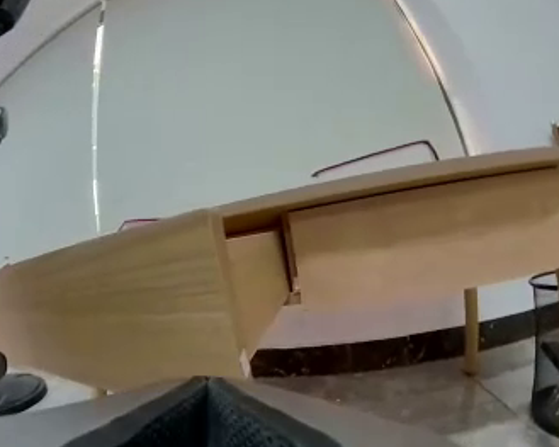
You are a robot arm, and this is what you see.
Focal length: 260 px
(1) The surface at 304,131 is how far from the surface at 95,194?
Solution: 1.094 meters
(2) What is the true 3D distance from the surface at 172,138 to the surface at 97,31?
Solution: 1.264 meters
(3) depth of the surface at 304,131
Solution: 1.064 meters
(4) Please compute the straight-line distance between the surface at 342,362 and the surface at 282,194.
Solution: 0.684 meters
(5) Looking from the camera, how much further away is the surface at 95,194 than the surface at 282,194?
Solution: 0.858 meters
